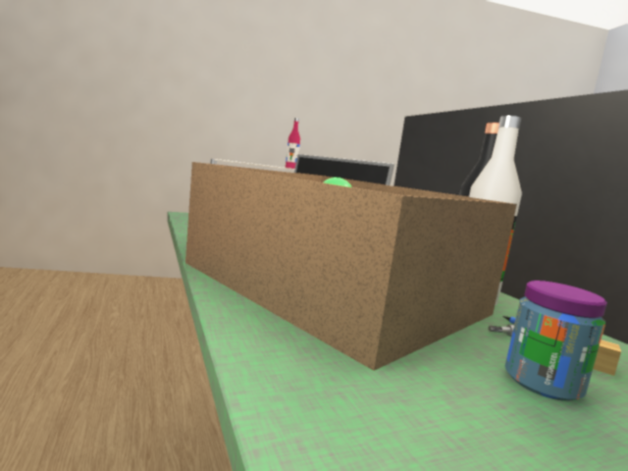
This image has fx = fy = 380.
quick q: the surface at (370, 461) farther from cam than the surface at (6, 364)? Yes or no? -> No.
depth from camera for the jar at (555, 340)
A rough figure will do. -> 34 cm.
Measure how far the surface at (601, 349) and the jar at (555, 340) are from each other. A rough figure will do. -> 14 cm.
